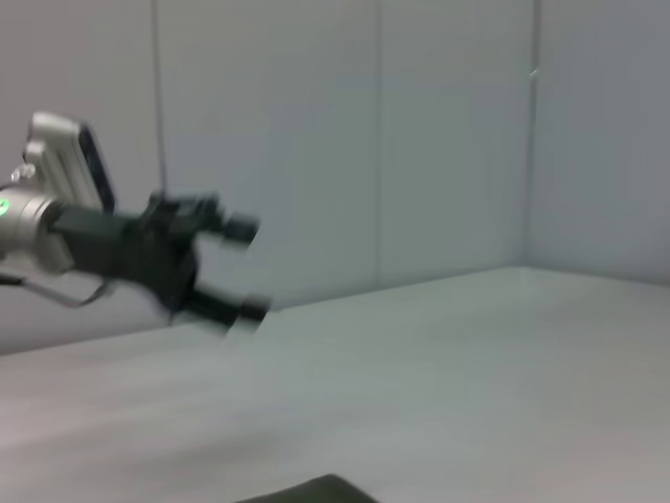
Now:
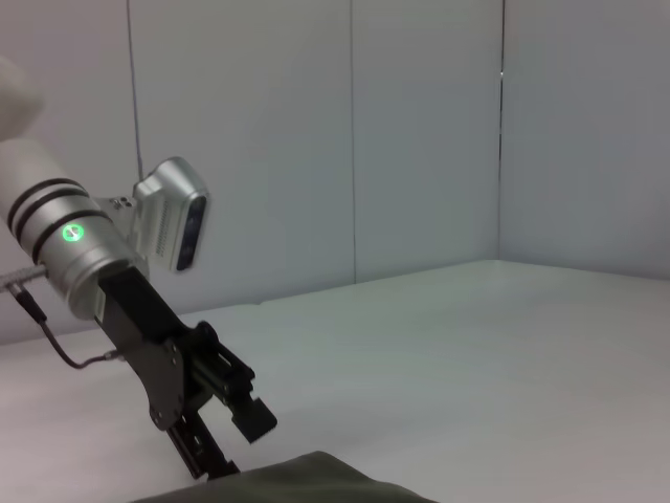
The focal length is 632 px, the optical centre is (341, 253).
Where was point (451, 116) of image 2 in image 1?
[478, 119]
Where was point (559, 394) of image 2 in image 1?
[588, 415]
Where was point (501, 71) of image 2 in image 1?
[533, 70]
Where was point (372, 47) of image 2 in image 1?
[396, 49]
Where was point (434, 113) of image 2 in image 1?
[460, 116]
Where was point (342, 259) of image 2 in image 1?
[364, 265]
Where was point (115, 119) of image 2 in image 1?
[135, 124]
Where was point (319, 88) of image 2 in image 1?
[342, 91]
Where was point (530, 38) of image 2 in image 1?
[560, 38]
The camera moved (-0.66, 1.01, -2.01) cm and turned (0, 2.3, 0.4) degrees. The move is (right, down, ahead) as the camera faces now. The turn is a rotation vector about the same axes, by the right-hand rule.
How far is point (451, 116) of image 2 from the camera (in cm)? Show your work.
Match in image 1: (478, 119)
Lens distortion: small
Without the rotation = (478, 119) rotated by (0, -2.3, -0.4) degrees = (451, 119)
Disparity in y = 119 − 116 = 3 px, too small to triangulate
Depth ≈ 125.4 cm
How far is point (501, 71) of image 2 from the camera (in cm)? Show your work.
Match in image 1: (533, 70)
Lens distortion: small
Without the rotation = (533, 70) rotated by (0, -2.3, -0.4) degrees = (504, 71)
Disparity in x = 504 − 501 = 3 px, too small to triangulate
Depth ≈ 132.1 cm
